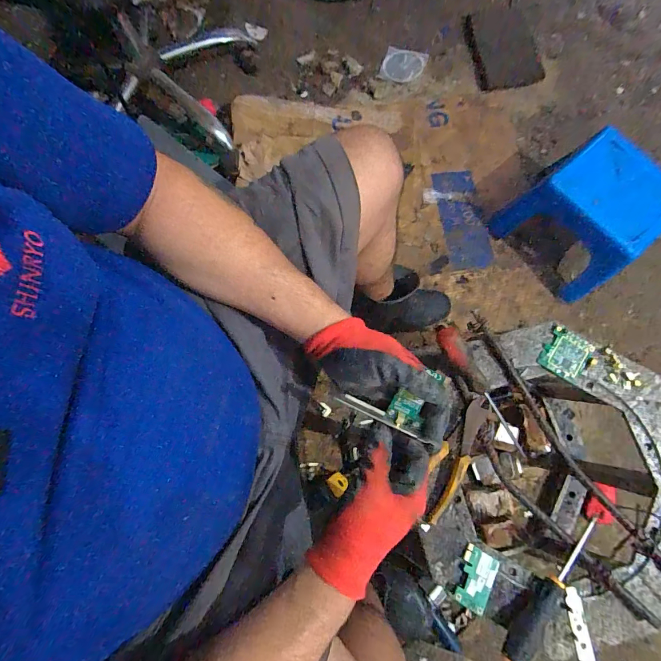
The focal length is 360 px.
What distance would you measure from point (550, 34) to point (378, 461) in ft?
4.72

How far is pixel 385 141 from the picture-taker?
1.395ft

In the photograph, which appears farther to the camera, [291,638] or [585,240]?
[585,240]

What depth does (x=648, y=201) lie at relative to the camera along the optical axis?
0.75 m

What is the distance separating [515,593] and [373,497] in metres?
0.28

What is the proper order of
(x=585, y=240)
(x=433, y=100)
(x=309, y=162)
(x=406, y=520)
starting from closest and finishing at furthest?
(x=406, y=520) < (x=309, y=162) < (x=585, y=240) < (x=433, y=100)

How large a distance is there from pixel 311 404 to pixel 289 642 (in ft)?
1.85

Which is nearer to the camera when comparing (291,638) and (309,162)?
(291,638)

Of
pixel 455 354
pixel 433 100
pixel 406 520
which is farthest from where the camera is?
pixel 433 100

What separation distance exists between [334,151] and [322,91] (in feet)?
2.61

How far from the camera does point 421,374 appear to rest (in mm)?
338

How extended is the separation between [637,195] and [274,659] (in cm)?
98.8

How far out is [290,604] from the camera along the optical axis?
30.6cm

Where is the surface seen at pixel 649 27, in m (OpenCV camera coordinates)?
(0.953, -0.904, 1.079)

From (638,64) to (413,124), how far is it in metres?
0.70

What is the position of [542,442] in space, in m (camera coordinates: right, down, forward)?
(0.445, 0.234, 0.757)

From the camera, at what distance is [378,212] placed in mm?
460

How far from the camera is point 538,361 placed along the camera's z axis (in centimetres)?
51.9

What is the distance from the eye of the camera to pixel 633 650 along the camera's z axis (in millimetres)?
714

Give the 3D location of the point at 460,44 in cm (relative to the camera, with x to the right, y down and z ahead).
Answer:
(37.2, -82.2, 103.9)

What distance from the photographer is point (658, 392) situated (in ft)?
1.65

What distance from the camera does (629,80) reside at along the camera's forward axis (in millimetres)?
1045

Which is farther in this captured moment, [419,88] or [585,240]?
[419,88]
